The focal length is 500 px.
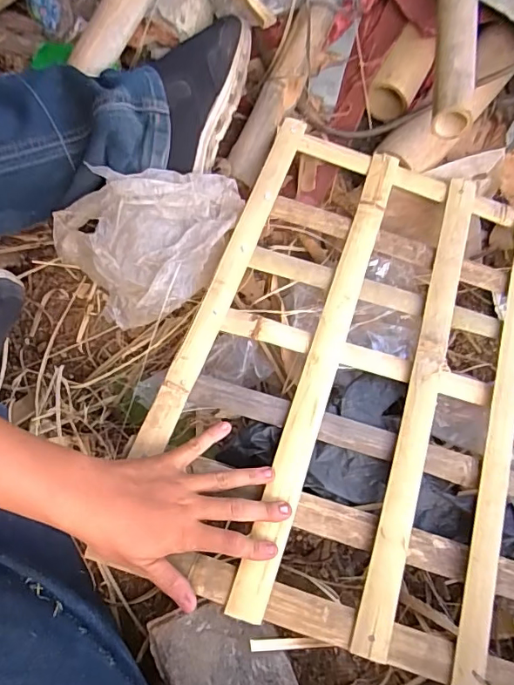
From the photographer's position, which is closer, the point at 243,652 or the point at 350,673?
the point at 243,652

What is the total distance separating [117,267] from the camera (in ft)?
1.65

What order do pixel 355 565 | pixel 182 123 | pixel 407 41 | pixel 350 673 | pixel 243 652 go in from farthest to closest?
pixel 407 41 → pixel 182 123 → pixel 355 565 → pixel 350 673 → pixel 243 652

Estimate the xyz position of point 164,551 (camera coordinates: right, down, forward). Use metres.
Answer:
(-0.072, 0.162, 0.365)

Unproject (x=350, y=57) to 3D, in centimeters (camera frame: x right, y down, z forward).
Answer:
(12.6, -39.0, 75.8)

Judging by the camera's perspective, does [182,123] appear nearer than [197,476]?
No

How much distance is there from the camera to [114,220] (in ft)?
1.68

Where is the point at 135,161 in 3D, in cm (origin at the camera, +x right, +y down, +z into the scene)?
(-13.5, -19.4, 56.3)

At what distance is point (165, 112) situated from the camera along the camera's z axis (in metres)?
0.57

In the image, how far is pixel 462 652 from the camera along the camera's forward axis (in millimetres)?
383

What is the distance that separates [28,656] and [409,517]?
317 mm

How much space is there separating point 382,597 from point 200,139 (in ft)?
1.75

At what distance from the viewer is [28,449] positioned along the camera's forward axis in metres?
0.33

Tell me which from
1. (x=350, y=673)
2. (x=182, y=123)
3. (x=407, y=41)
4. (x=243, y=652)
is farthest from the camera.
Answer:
(x=407, y=41)

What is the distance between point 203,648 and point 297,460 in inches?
6.80

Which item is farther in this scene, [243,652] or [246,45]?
[246,45]

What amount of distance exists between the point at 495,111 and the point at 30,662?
0.84m

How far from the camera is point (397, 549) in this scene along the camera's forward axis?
0.41 metres

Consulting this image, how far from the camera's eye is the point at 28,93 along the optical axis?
0.54 metres

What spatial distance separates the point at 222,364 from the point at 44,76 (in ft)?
1.18

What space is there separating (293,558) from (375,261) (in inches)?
13.32

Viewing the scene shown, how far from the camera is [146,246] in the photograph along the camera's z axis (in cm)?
53.0

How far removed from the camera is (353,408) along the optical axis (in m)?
0.49
